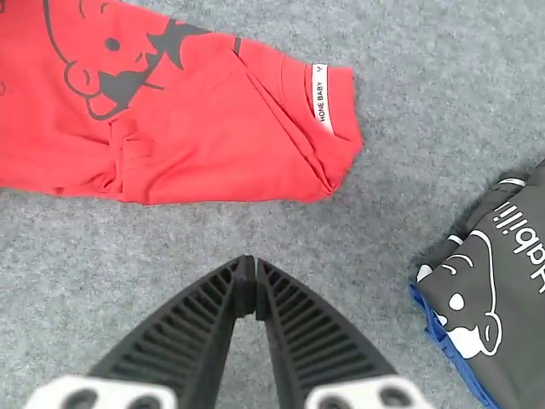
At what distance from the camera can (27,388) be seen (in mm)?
241

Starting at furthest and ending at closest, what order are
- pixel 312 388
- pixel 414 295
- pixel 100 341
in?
pixel 414 295 → pixel 100 341 → pixel 312 388

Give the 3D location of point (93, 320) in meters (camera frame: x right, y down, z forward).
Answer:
(-0.123, 0.076, 0.252)

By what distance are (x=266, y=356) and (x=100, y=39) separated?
0.822ft

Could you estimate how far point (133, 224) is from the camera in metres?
0.262

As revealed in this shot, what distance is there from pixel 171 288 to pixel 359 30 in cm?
24.4

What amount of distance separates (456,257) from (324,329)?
205mm

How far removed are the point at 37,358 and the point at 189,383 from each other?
0.222 meters

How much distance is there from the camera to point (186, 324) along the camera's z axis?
0.317ft

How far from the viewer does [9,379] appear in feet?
0.785

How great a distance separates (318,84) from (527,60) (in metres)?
0.207

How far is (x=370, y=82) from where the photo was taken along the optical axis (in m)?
0.305

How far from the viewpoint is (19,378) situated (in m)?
0.240

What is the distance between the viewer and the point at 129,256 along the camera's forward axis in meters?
0.260

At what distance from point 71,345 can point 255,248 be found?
0.134 metres

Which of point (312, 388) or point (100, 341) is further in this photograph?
point (100, 341)

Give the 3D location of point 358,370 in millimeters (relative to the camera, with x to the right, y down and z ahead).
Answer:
(17, 36, 83)

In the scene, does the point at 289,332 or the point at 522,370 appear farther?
the point at 522,370

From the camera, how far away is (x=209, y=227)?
0.892 ft

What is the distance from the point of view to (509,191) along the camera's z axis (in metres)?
0.288

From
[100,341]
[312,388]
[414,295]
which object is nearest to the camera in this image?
[312,388]

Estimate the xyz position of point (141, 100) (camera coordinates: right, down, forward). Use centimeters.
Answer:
(-9.7, -7.2, 26.7)

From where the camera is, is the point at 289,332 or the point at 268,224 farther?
the point at 268,224
